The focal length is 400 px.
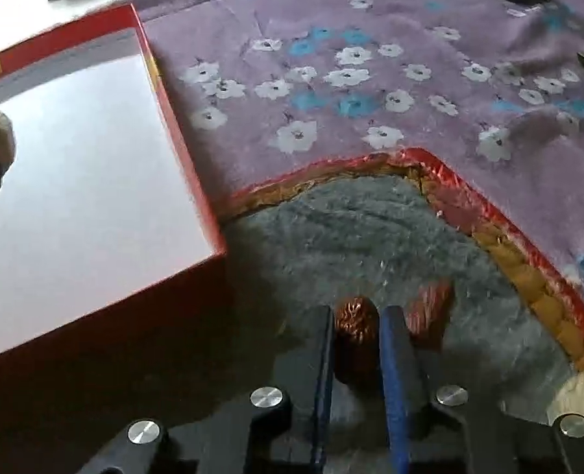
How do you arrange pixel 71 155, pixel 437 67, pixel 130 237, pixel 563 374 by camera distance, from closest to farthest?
pixel 563 374 → pixel 130 237 → pixel 71 155 → pixel 437 67

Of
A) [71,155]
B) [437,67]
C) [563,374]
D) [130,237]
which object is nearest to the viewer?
[563,374]

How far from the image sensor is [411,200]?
17.0 centimetres

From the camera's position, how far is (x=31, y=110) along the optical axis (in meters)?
0.223

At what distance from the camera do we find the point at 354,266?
0.518 ft

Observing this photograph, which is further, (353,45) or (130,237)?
(353,45)

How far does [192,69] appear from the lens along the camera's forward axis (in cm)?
24.9

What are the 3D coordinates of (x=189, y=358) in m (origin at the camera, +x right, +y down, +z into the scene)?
(-0.039, 0.045, 0.139)

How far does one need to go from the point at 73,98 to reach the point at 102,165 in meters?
0.082

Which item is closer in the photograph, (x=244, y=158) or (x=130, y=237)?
(x=130, y=237)

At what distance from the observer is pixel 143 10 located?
0.305 meters

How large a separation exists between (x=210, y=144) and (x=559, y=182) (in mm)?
193

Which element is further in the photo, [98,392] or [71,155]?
[71,155]

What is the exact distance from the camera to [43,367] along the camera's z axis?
0.398 feet

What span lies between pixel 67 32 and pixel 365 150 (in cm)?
25.7

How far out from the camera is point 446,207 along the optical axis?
0.166 m

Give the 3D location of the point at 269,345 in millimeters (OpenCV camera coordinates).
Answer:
(-9, 39, 142)

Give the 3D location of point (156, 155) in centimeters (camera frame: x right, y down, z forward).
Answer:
(-6.9, -4.0, 19.2)

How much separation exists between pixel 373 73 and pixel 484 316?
16.9cm

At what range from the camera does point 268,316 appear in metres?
0.148

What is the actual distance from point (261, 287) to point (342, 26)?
21.9 centimetres

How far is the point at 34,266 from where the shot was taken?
155 millimetres

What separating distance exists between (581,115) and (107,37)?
0.366 meters
